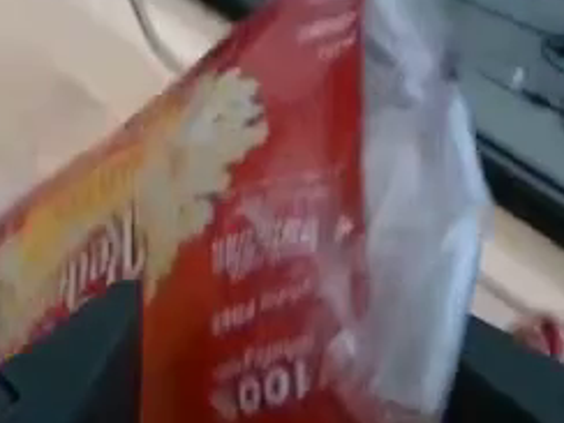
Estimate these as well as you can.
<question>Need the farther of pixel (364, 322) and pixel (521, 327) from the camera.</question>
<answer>pixel (521, 327)</answer>
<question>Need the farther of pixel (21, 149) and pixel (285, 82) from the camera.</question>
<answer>pixel (21, 149)</answer>
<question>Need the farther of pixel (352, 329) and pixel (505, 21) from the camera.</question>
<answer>pixel (505, 21)</answer>
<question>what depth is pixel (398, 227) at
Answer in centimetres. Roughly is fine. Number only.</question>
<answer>8</answer>
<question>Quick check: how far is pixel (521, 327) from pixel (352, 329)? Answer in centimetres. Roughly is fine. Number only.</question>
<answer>25</answer>
